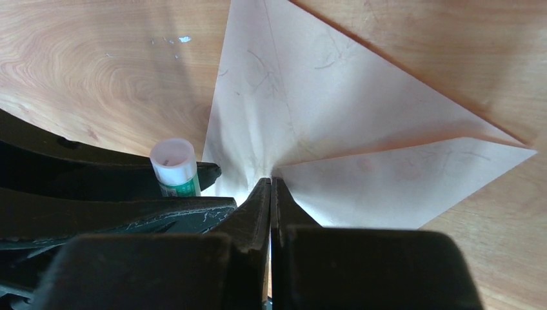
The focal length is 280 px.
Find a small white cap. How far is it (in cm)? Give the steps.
Location: (171, 153)
Endpoints: (168, 139), (179, 184)
Size in the image = sqrt((179 - 168)^2 + (184 - 139)^2) = 46 px
Physical size ≈ 2.2 cm
Depth = focal length * physical size / size in the image = 280 * 2.2 / 46 = 13.4 cm
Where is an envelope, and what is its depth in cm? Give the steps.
Location: (325, 119)
Endpoints: (215, 90), (514, 165)
Size in the image = sqrt((514 - 215)^2 + (165 - 90)^2) = 308 px
Physical size ≈ 12.3 cm
Depth = focal length * physical size / size in the image = 280 * 12.3 / 308 = 11.2 cm
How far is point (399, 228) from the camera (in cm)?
12.0
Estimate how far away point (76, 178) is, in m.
0.123
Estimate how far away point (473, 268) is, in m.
0.111
